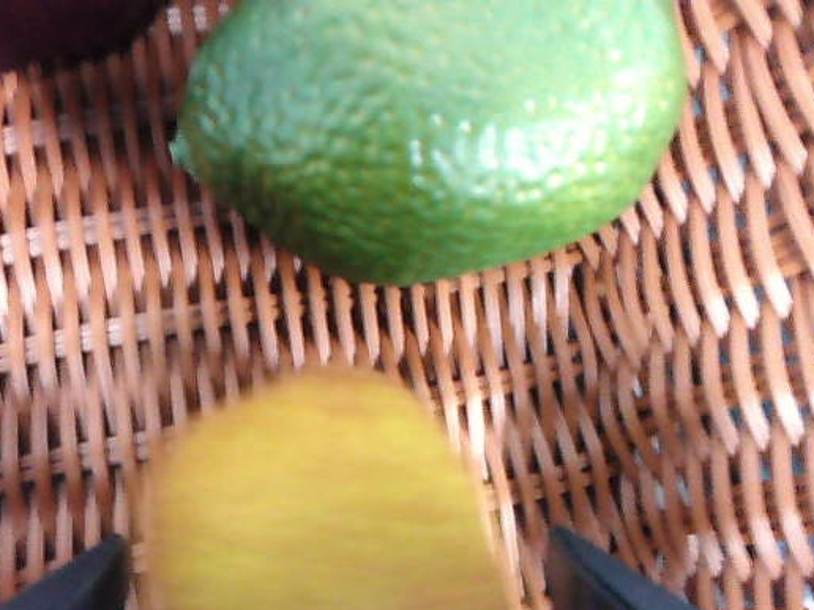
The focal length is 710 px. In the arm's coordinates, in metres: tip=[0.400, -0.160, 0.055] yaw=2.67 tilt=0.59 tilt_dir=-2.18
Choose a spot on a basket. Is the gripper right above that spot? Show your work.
Basket: pixel (43, 300)
Going straight down, the gripper lands at: (347, 551)
Error right in the picture ≈ -0.060 m
Error up in the picture ≈ 0.049 m
Picture right, in the arm's axes = (cos(yaw), sin(yaw)) = (cos(2.67), sin(2.67)) = (-0.891, 0.454)
Picture up, in the arm's axes = (-sin(yaw), cos(yaw)) = (-0.454, -0.891)
Move = error right × picture right + error up × picture up = -0.060 × (-0.891, 0.454) + 0.049 × (-0.454, -0.891) = (0.031, -0.071) m
Goal = tip + move = (0.400, -0.160) + (0.031, -0.071) = (0.431, -0.231) m
Distance to move = √(0.031² + (-0.071)²) = 0.077 m
Lined up (within 0.02 m)? 0.077 ≥ 0.02, so no
